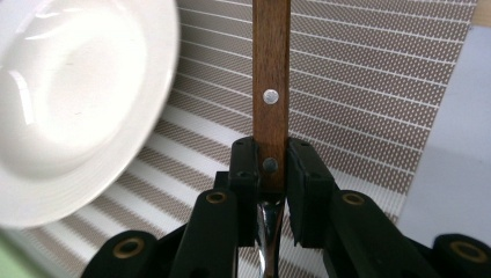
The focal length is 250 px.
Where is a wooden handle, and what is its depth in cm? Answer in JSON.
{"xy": [273, 45], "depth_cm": 8.3}
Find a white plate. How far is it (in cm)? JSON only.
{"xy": [89, 50], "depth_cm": 21.9}
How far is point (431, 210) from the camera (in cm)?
12.7
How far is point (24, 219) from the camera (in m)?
0.160
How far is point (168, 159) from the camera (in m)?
0.178
